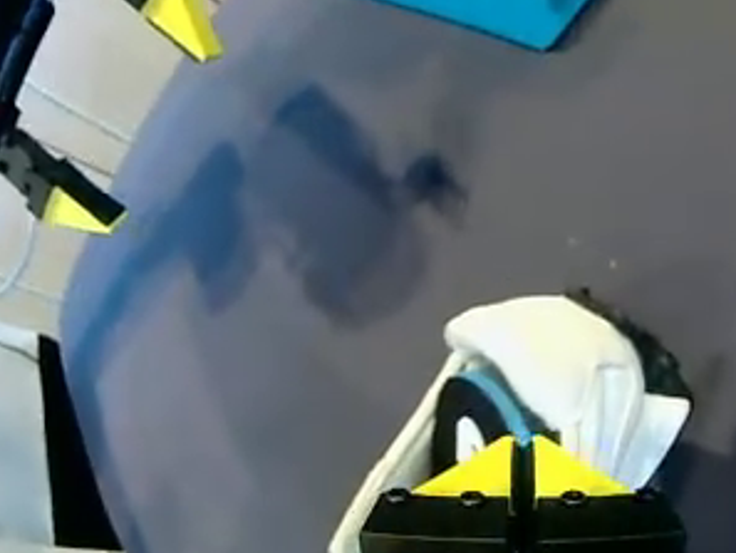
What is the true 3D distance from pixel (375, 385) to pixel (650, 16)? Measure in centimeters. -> Around 28.8 cm.
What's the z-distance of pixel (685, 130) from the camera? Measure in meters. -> Around 0.231 m.
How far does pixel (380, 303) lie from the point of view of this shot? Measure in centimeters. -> Around 33.4 cm.
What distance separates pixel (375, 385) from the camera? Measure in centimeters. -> Around 32.0 cm.
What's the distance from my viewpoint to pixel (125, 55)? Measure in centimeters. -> Around 156.1 cm.
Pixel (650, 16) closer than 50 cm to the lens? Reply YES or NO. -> YES.
